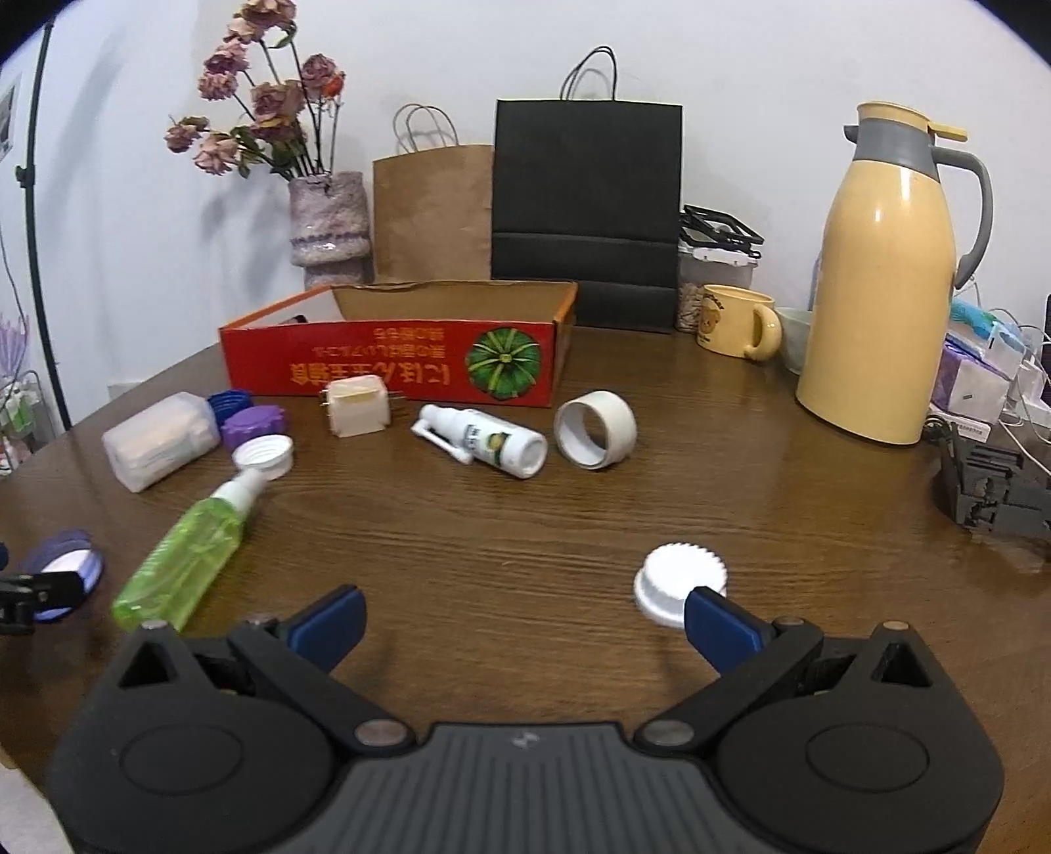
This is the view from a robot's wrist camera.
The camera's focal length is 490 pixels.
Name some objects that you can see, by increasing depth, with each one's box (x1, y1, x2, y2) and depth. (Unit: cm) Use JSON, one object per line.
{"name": "white plastic cap", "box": [634, 543, 727, 629], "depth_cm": 20.0}
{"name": "white plastic cap", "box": [212, 470, 267, 518], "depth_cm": 24.3}
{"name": "clear plastic container", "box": [102, 392, 220, 493], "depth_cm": 27.5}
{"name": "white marker bottle", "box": [411, 404, 548, 479], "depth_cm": 28.5}
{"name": "white plastic cap", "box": [233, 434, 294, 481], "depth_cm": 29.2}
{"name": "white tape roll", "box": [554, 390, 637, 470], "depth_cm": 29.3}
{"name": "yellow thermos jug", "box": [797, 102, 993, 445], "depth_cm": 29.6}
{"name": "white plastic cap", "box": [419, 404, 460, 439], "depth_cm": 32.8}
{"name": "purple plastic cap", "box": [221, 405, 285, 451], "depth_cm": 33.4}
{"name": "beige power adapter", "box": [323, 374, 391, 438], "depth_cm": 34.2}
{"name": "red cardboard box", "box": [219, 282, 577, 407], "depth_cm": 37.3}
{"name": "yellow mug", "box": [697, 284, 782, 361], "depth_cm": 53.1}
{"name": "black paper bag", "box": [492, 100, 682, 330], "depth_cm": 56.7}
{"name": "clear plastic container", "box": [676, 245, 758, 334], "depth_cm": 59.4}
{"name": "brown paper bag", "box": [373, 104, 493, 284], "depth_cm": 65.0}

